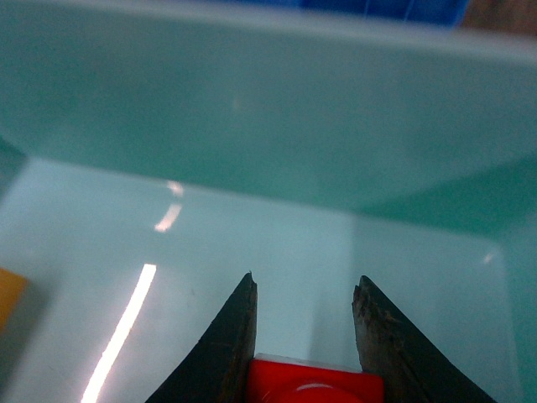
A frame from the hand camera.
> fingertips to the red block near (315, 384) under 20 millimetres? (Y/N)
N
